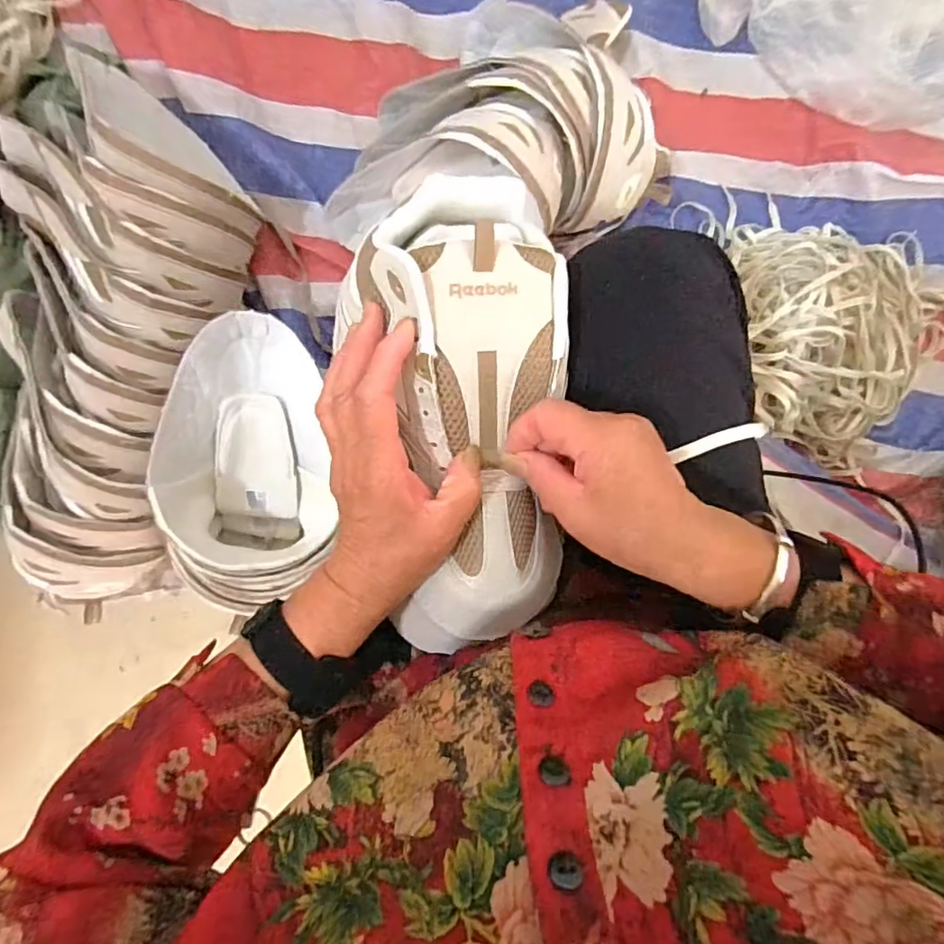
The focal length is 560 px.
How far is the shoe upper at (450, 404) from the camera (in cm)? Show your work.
Edge pixels: (450, 174), (450, 653)
True size ≈ 28.9 cm
Size in the image = 653 - 174 = 479 px
Depth = focal length × true size / size in the image = 560 × 28.9 / 479 = 33.8 cm
